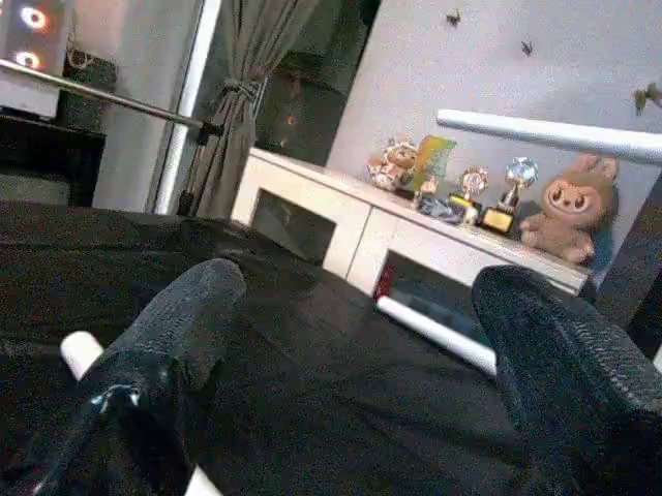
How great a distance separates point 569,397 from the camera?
66mm

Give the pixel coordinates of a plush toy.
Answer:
[573,222]

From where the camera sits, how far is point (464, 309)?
0.787 metres

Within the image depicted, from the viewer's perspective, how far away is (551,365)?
71 mm
